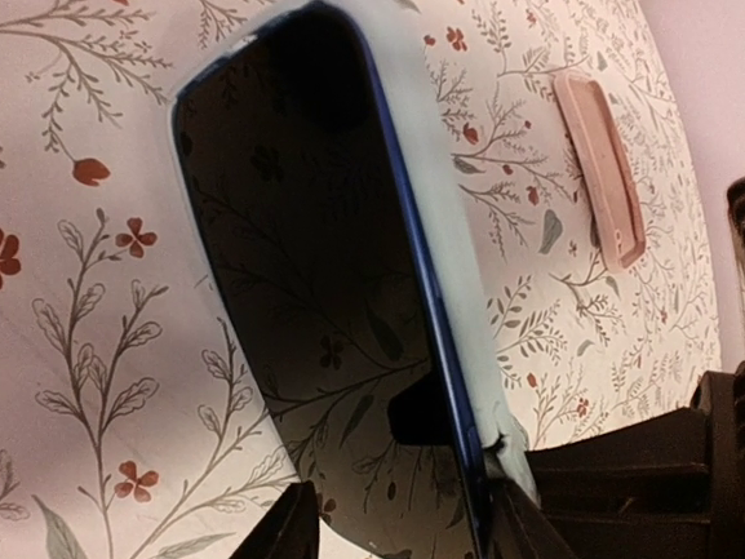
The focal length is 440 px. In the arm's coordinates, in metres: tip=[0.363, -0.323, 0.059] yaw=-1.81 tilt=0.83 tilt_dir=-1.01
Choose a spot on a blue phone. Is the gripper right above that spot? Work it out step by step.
Blue phone: at (366, 412)
Spot straight below the gripper: (358, 481)
Offset right in the picture ≈ -0.005 m
Offset up in the picture ≈ 0.022 m
Picture right, in the arm's axes = (cos(yaw), sin(yaw)) = (cos(-1.81), sin(-1.81)) = (-0.237, -0.972)
Picture up, in the arm's axes = (-sin(yaw), cos(yaw)) = (0.972, -0.237)
Move = offset right × picture right + offset up × picture up = -0.005 × (-0.237, -0.972) + 0.022 × (0.972, -0.237) = (0.023, 0.000) m
Target = tip + move = (0.363, -0.323) + (0.023, 0.000) = (0.386, -0.323) m
Distance to move = √(0.023² + 0.000²) = 0.023 m
Lined up (within 0.02 m)? 0.023 ≥ 0.02, so no
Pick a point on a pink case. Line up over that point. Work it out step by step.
Pink case: at (612, 212)
Spot straight below the gripper: (358, 481)
Offset right in the picture ≈ 0.246 m
Offset up in the picture ≈ 0.126 m
Picture right, in the arm's axes = (cos(yaw), sin(yaw)) = (cos(-1.81), sin(-1.81)) = (-0.237, -0.972)
Picture up, in the arm's axes = (-sin(yaw), cos(yaw)) = (0.972, -0.237)
Move = offset right × picture right + offset up × picture up = 0.246 × (-0.237, -0.972) + 0.126 × (0.972, -0.237) = (0.064, -0.269) m
Target = tip + move = (0.363, -0.323) + (0.064, -0.269) = (0.427, -0.592) m
Distance to move = √(0.064² + (-0.269)²) = 0.277 m
Lined up already (within 0.02 m)? 0.277 ≥ 0.02, so no
